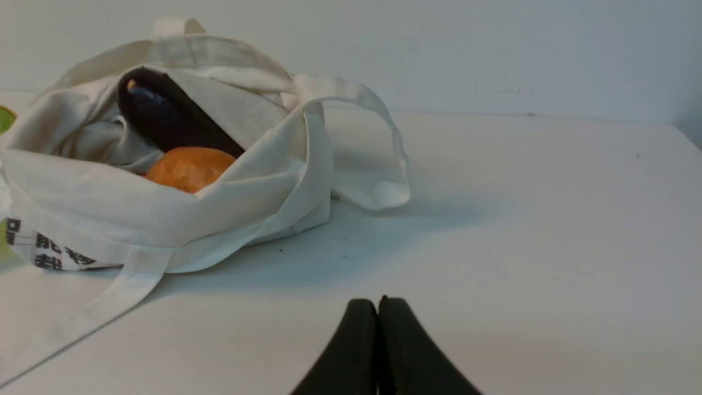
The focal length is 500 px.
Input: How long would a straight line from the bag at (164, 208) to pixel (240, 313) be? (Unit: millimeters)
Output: About 79 mm.
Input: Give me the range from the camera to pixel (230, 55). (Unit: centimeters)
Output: About 37.0 cm.
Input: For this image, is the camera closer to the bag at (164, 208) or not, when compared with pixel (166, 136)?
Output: Yes.
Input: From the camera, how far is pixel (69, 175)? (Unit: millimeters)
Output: About 280 mm.
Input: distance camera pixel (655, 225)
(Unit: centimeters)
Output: About 39.7 cm.
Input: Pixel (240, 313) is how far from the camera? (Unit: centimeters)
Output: About 30.4 cm.
